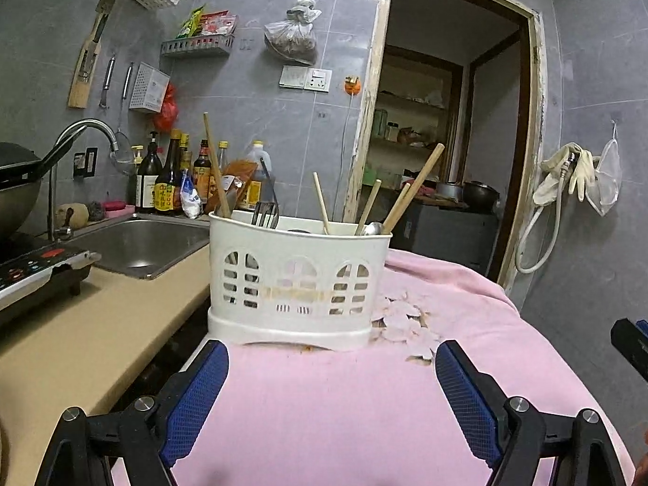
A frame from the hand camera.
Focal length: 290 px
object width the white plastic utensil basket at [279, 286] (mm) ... 171
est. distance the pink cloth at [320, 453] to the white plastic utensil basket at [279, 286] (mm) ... 153
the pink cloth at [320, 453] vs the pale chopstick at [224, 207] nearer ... pink cloth
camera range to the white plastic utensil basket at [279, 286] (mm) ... 266
